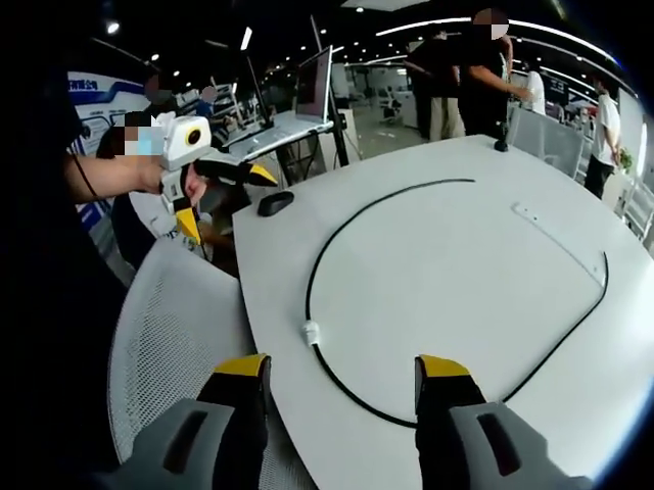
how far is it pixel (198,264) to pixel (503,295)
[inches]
Just about 18.8 inches.

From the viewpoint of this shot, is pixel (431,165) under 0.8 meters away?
Yes.

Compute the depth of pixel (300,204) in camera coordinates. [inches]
I'd say 20.2 inches.

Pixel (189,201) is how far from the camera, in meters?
Pixel (189,201) sits about 0.230 meters away.

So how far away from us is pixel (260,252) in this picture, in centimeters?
Somewhere near 41.2 centimeters.

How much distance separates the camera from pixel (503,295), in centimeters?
Roughly 24.2 centimeters from the viewpoint.

